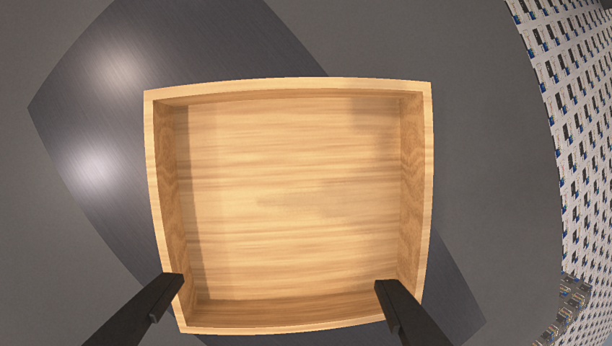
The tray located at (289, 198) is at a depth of 20.4 cm.
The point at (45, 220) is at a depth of 18.4 cm.
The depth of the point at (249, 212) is 20.2 cm.
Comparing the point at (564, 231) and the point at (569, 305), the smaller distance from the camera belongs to the point at (569, 305).
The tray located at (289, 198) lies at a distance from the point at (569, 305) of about 138.3 cm.
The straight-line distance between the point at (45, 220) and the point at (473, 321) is 49.6 cm.
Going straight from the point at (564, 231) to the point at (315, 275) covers 174.0 cm.
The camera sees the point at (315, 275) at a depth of 21.5 cm.
